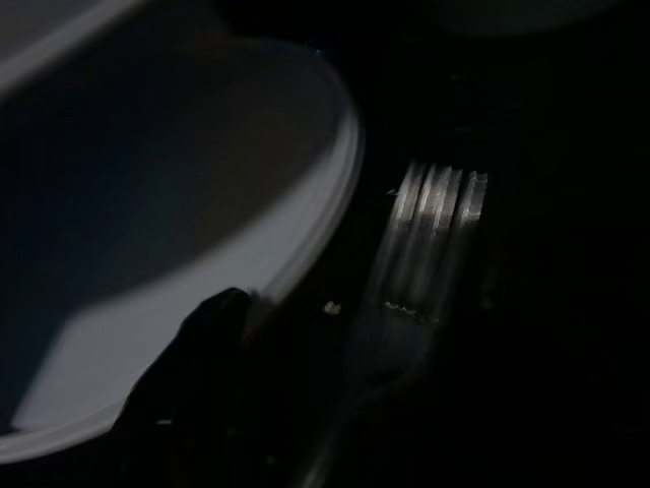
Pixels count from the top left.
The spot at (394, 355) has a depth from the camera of 10 cm.
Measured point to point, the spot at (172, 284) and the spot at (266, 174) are 5 cm apart.
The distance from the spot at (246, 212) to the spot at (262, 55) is 8 cm.
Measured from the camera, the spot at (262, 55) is 17 cm away.
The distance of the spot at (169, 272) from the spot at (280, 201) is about 4 cm.
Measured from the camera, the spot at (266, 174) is 14 cm away.
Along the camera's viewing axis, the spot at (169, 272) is 14 cm out.
